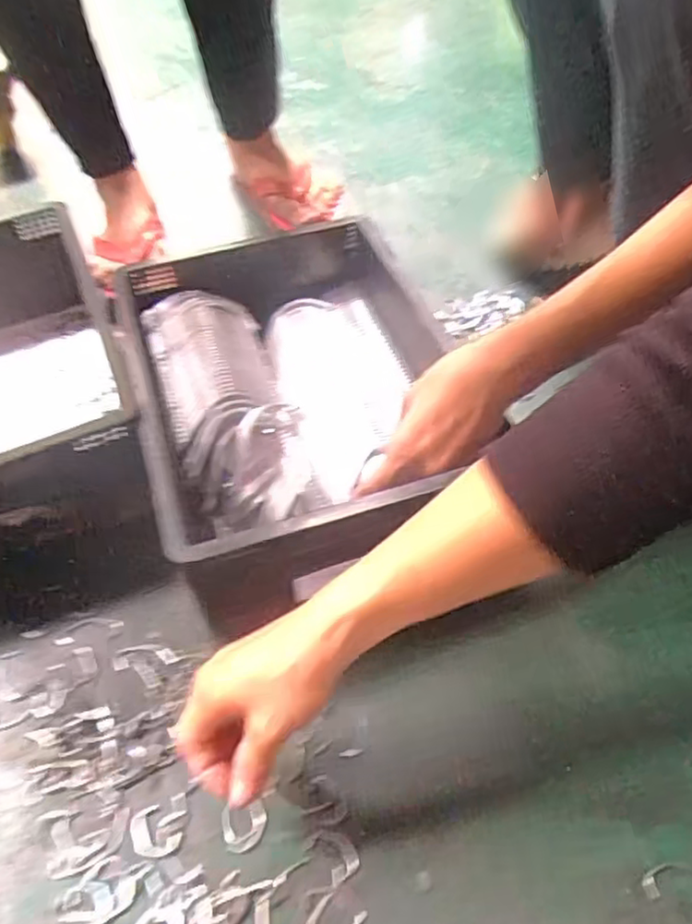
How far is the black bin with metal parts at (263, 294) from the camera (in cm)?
58.4
